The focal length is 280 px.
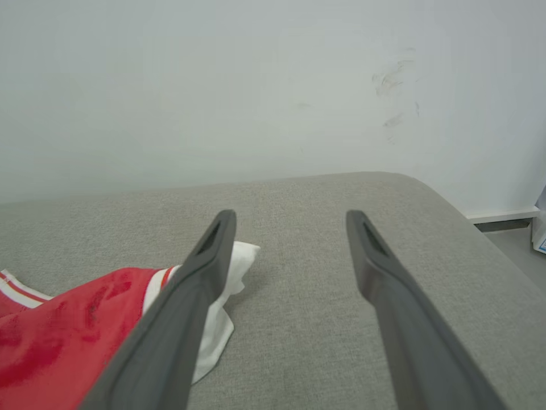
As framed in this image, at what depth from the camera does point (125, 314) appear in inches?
8.54

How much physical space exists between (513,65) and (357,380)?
2.350 ft

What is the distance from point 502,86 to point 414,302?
29.57 inches

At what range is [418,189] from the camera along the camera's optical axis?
16.89 inches

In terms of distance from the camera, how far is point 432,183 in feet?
2.312

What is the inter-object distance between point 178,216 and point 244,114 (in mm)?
288

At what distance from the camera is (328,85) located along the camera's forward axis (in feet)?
1.793

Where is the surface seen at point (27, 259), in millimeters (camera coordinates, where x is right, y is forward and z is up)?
(-269, 309, -60)

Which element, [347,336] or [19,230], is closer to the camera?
[347,336]

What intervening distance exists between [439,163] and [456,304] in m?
0.530

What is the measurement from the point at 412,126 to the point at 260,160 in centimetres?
35.4

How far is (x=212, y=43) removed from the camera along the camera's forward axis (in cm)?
49.2

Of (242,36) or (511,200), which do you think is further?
(511,200)

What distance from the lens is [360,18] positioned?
19.14 inches

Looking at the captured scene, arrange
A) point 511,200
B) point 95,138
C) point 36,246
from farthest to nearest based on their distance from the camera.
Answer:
point 511,200 → point 95,138 → point 36,246

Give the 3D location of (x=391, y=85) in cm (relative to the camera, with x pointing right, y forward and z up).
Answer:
(24.4, 55.7, 24.6)

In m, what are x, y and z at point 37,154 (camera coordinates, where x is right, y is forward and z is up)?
(-0.480, 0.575, 0.104)

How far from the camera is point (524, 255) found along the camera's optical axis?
750 millimetres

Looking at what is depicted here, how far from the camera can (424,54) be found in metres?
0.527

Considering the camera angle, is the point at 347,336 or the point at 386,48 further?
the point at 386,48

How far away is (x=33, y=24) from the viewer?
45.2 cm

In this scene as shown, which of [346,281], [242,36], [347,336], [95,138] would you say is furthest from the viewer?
[95,138]

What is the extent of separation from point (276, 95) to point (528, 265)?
2.685 ft
